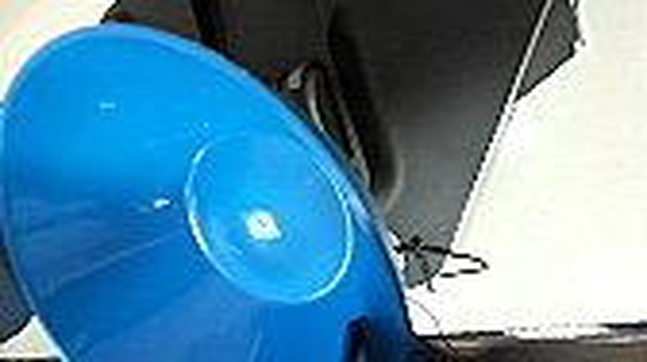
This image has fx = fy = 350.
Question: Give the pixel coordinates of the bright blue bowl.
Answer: [194, 213]

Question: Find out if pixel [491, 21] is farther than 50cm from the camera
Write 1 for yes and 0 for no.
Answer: 0

